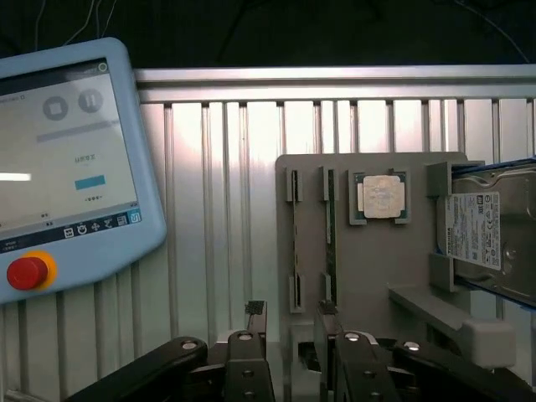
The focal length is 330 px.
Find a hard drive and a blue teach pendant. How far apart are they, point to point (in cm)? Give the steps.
Hard drive: at (486, 234), depth ≈ 27.0 cm
Blue teach pendant: at (67, 167), depth ≈ 31.8 cm
Offset across the image ≈ 38.1 cm
Depth offset = 31.8 − 27.0 = 4.8 cm
Distance = √(offset across the image² + depth offset²) = √(38.1² + 4.8²) = 38.4 cm
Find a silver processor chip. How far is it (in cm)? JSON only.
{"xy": [380, 197], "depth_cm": 33.7}
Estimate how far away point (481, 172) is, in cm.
28.3
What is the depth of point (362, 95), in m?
0.36
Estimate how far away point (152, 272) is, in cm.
34.8
